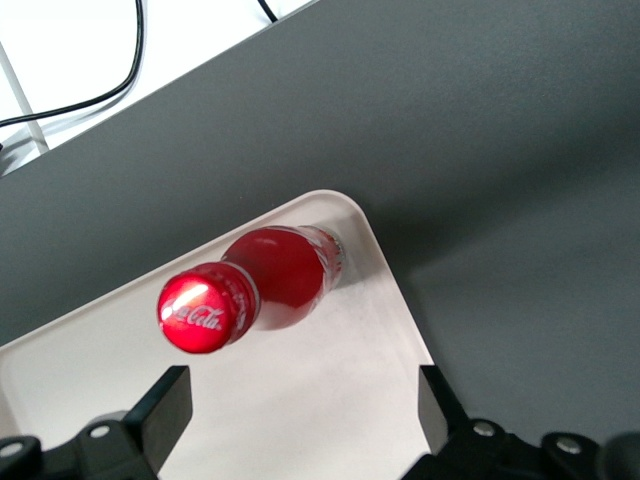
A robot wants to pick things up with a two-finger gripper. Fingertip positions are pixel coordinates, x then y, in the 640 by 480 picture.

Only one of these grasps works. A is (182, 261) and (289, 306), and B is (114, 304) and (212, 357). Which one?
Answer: A

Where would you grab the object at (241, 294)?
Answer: [[204, 237], [258, 356]]

